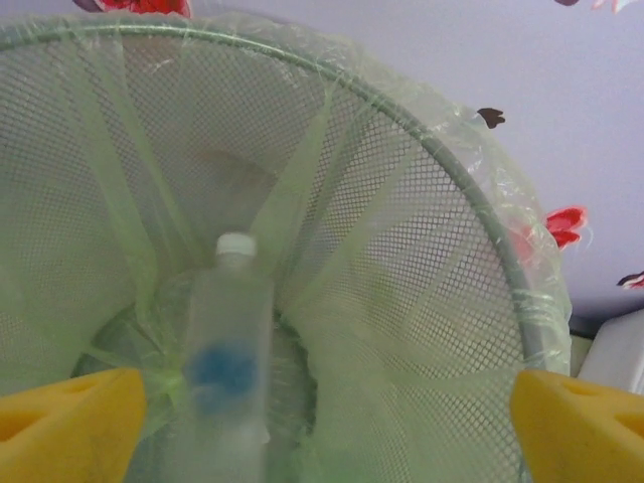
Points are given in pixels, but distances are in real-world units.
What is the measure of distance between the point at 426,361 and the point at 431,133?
118 mm

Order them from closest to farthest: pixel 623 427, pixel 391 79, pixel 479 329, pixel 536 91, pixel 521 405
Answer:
pixel 623 427 < pixel 521 405 < pixel 479 329 < pixel 391 79 < pixel 536 91

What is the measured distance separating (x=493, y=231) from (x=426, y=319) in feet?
0.203

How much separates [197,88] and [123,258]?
5.78 inches

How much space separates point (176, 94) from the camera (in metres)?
0.211

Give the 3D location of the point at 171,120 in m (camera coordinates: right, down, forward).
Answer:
(-0.085, -0.068, 0.222)

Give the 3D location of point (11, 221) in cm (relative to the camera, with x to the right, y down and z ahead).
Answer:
(-16.1, -1.0, 20.3)

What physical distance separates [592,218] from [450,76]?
0.221 meters

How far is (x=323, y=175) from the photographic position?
0.799ft

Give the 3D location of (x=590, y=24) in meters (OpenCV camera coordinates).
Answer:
(0.161, -0.130, 0.236)

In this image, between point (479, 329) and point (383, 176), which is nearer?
point (479, 329)

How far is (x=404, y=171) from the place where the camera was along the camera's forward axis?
20.8 centimetres

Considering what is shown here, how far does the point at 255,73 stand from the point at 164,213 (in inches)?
4.88

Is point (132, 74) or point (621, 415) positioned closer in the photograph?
point (621, 415)

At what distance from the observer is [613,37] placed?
0.789ft

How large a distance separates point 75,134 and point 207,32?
0.084m

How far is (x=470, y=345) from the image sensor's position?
0.181 m

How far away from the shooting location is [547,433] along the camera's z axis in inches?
3.16

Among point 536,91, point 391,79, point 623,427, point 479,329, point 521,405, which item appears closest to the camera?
point 623,427

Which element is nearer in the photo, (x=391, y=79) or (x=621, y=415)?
(x=621, y=415)

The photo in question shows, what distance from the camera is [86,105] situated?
19.2 centimetres

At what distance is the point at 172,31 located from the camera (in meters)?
0.188

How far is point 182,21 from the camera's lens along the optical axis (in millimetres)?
189
